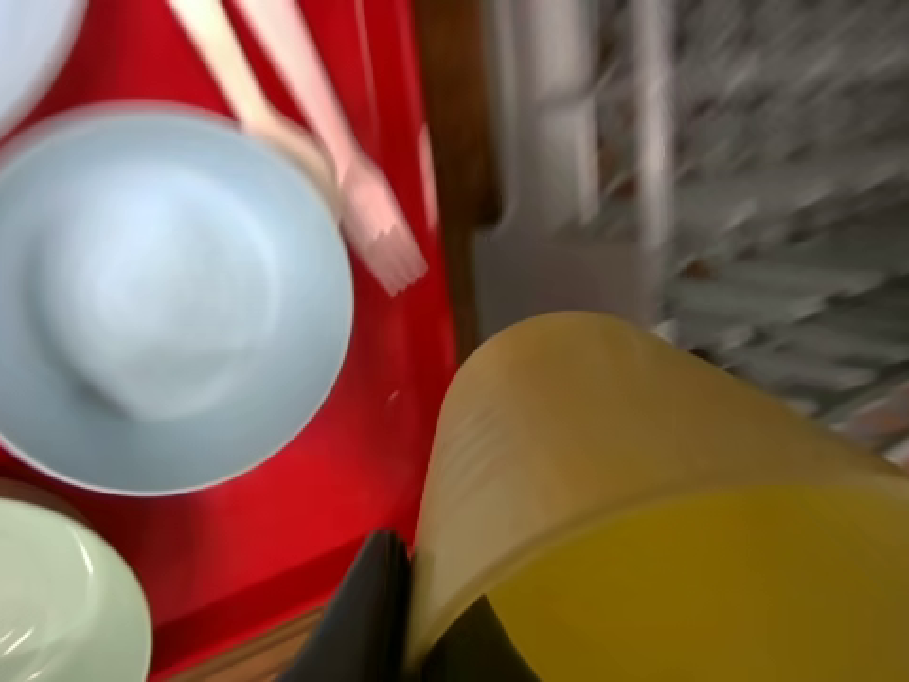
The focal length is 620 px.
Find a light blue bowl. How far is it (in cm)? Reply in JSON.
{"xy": [142, 381], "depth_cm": 22.8}
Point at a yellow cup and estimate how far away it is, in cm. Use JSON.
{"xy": [728, 561], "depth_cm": 11.4}
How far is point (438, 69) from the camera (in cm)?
26.1
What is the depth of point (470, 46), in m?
0.266
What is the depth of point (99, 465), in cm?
19.4
